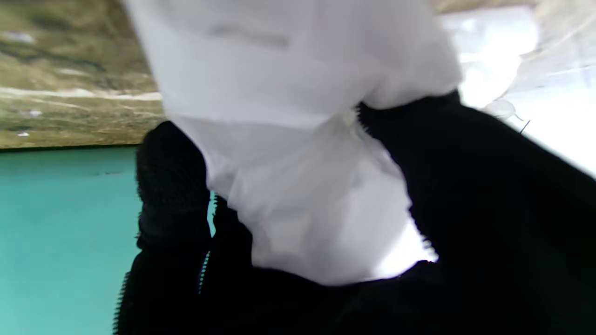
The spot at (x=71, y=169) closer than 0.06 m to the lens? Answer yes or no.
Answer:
no
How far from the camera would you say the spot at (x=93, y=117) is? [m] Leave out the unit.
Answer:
0.103
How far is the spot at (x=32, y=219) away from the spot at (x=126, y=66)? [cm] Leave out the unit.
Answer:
11.9
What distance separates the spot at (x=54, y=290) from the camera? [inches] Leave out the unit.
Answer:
5.0
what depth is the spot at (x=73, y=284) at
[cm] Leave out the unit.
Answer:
13.3
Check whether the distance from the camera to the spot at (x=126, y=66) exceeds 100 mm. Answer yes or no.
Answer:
no
